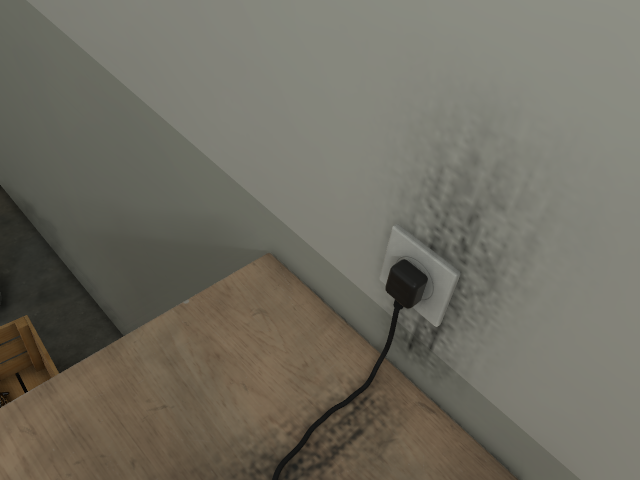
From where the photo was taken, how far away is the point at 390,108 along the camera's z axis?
55.5cm

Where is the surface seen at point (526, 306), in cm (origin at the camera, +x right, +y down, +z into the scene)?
(18.1, 5.8, 53.9)

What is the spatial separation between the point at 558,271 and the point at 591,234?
49 millimetres

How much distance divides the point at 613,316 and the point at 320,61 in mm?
347

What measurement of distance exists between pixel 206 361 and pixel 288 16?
39.3cm

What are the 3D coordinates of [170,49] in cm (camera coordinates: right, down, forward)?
(-19.7, -25.1, 80.9)

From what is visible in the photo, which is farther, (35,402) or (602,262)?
(35,402)

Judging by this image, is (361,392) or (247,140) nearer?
(361,392)

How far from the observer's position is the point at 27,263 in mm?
1910

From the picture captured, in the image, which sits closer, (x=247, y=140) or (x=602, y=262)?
(x=602, y=262)

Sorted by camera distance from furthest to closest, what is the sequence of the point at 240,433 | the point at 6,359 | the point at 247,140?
the point at 6,359
the point at 247,140
the point at 240,433

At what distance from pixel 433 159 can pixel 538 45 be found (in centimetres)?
14.5

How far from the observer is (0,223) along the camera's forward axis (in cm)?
201.5

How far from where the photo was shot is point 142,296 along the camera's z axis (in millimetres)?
1434

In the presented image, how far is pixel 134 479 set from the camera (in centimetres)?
61.6

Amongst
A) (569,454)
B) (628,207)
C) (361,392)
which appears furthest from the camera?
(361,392)

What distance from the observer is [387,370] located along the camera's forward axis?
733mm

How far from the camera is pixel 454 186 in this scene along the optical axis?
53.9 cm

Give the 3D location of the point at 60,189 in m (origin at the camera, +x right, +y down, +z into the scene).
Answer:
(-0.657, -0.128, 1.556)

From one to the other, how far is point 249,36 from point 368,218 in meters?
0.24

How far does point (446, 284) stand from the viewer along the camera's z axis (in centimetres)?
59.2

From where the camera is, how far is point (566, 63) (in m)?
0.41

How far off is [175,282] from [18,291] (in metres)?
0.88
